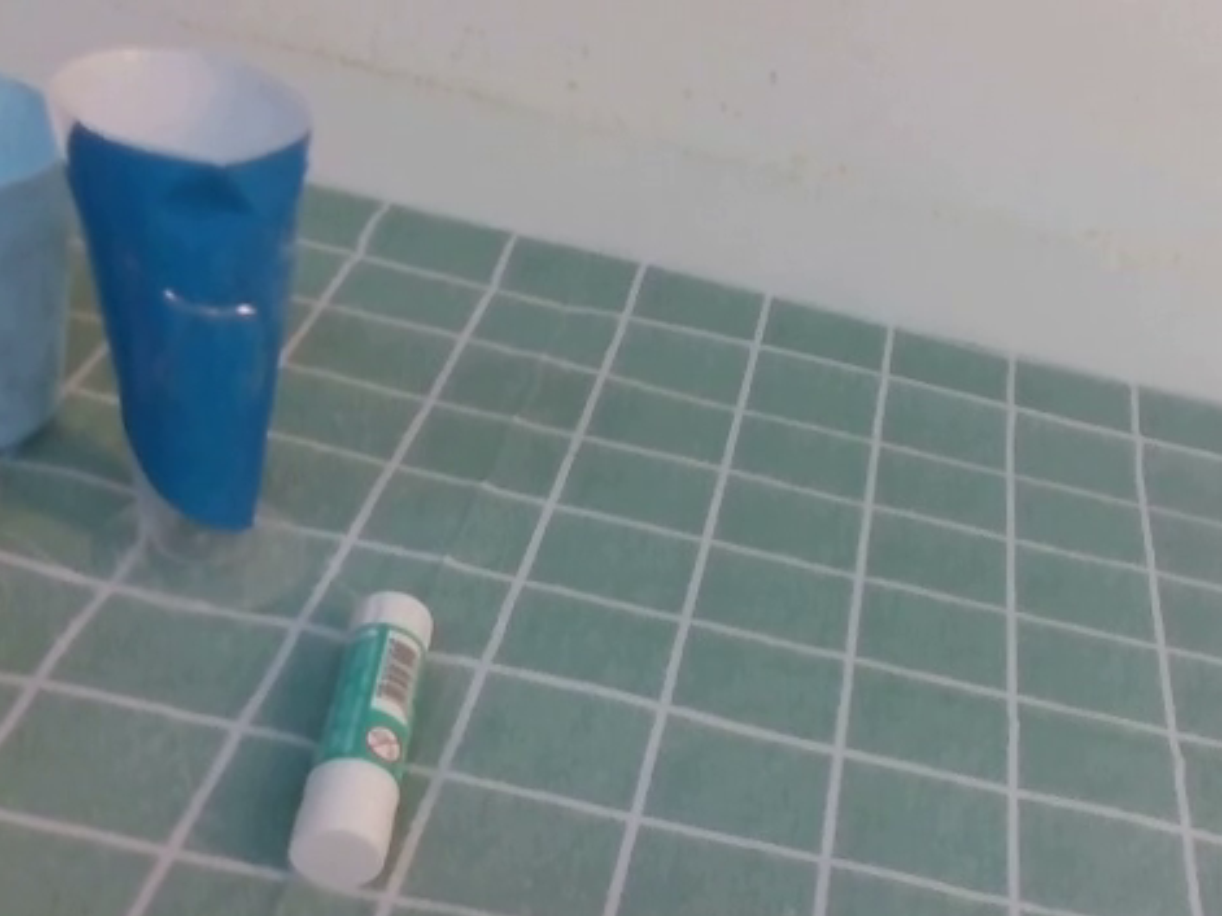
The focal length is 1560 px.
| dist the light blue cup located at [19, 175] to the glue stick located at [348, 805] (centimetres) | 19 |
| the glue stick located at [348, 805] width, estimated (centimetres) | 2 |
